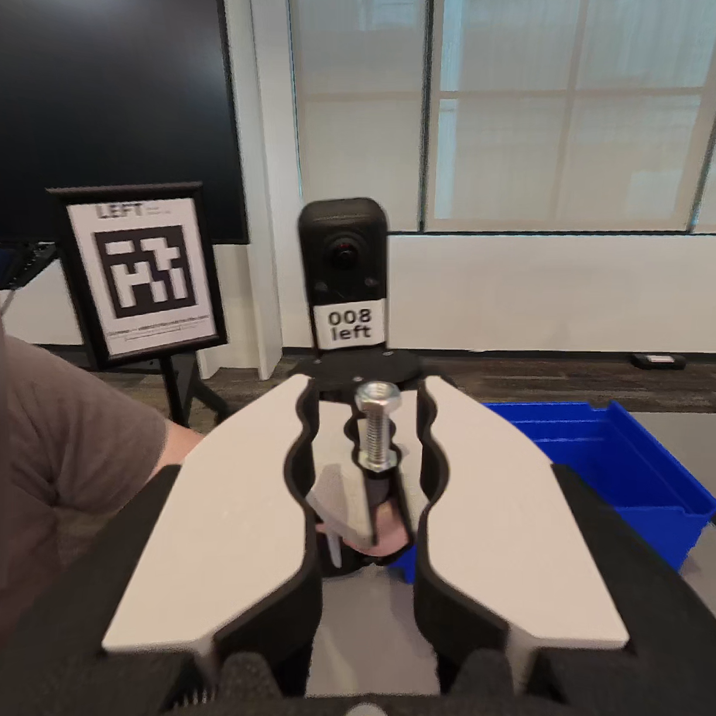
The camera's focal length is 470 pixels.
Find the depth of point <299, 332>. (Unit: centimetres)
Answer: 311.5 cm
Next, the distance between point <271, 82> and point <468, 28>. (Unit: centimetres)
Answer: 104.9 cm
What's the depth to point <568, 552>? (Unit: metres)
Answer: 0.071 m
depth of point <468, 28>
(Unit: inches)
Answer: 101.9 in
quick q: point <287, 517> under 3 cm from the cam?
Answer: no
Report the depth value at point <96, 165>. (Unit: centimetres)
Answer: 143.3 cm
